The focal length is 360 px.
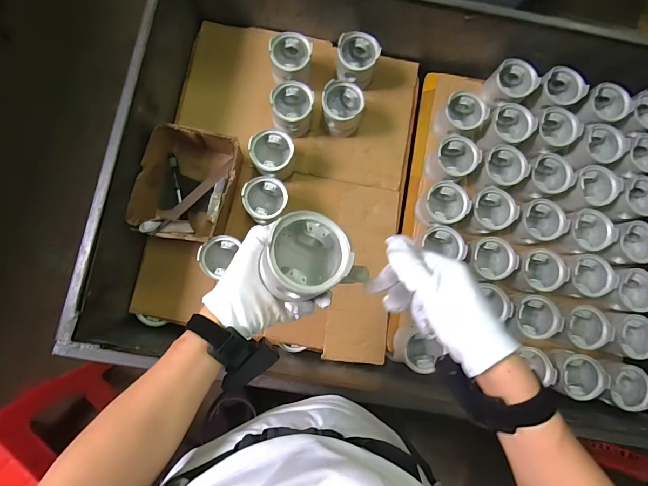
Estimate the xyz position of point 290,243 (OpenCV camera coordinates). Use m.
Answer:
(-0.038, 0.000, 0.406)

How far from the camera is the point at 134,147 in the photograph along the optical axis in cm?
64.5

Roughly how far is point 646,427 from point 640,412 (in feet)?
0.148

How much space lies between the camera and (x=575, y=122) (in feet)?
2.370

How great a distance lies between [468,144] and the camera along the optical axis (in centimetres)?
71.3

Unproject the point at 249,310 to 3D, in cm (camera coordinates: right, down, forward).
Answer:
(-8.4, 7.6, 40.0)

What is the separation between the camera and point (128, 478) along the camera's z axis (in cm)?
29.5

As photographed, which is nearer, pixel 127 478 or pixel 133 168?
pixel 127 478

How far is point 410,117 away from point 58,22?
4.926ft

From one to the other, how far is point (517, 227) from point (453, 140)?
0.723 ft

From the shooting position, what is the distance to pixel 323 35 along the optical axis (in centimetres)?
80.0

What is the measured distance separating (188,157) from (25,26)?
1184 mm

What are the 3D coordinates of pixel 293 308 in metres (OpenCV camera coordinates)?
(-0.034, 0.073, 0.396)

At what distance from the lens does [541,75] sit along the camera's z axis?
72.5 cm

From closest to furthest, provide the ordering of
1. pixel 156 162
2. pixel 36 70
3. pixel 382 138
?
1. pixel 156 162
2. pixel 382 138
3. pixel 36 70

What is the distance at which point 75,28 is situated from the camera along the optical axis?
145.1cm

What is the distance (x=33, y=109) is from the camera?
1444 mm

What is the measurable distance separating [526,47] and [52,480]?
38.10 inches

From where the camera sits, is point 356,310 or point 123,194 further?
point 356,310

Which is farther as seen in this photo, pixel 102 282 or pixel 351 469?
pixel 102 282

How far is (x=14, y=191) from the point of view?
1453 mm

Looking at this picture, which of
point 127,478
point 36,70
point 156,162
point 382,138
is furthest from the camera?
point 36,70

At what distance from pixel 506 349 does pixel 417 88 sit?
2.252 feet
